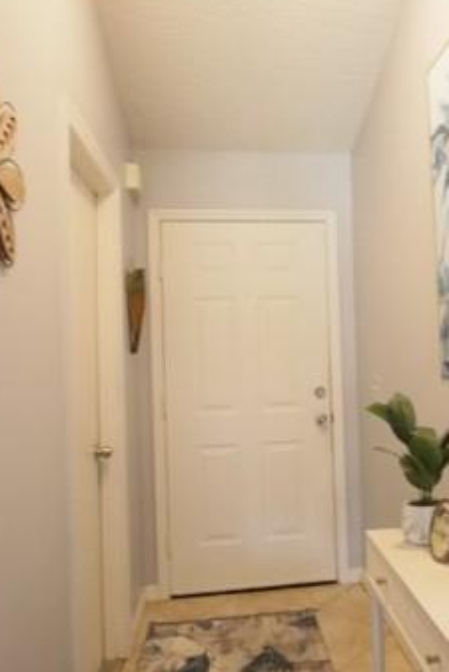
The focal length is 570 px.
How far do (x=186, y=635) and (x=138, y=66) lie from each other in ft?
8.49

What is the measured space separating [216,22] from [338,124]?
858 millimetres

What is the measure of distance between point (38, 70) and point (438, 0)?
129 cm

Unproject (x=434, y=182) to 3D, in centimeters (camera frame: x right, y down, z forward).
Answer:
(69, -50, 176)

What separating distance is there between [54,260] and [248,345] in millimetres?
1636

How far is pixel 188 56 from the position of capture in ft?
8.42

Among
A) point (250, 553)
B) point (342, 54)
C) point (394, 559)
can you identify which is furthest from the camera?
point (250, 553)

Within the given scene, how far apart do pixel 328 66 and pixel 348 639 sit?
2577mm

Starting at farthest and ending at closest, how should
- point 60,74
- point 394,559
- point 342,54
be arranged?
point 342,54 > point 60,74 > point 394,559

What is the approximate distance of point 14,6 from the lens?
1.43 meters

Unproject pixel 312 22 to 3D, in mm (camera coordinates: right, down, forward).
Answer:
(383, -1314, 2343)

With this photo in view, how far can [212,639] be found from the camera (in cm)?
265

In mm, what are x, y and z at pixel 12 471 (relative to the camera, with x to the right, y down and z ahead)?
(-435, 289, 1336)

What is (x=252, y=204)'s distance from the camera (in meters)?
3.19

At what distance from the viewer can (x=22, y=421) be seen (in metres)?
1.41

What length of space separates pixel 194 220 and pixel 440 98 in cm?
171

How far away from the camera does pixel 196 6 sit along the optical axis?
2316mm

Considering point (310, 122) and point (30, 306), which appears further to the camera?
point (310, 122)

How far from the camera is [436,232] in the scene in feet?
5.93

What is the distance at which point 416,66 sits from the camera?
80.7 inches

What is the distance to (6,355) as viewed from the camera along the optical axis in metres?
1.35

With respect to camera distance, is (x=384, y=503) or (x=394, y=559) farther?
(x=384, y=503)

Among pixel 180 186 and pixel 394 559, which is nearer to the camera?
pixel 394 559
